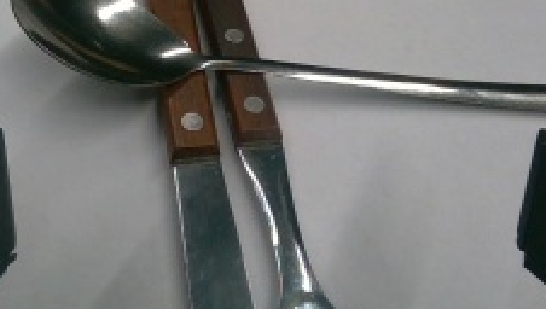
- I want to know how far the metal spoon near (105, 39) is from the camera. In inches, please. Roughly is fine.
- 5 in
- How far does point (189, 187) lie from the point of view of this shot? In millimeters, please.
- 133 mm
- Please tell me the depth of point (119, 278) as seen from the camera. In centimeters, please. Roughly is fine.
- 12 cm
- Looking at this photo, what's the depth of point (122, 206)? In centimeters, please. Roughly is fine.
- 13 cm
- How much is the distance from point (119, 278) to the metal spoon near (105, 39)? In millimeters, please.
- 61 mm
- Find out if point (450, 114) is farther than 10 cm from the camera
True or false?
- true
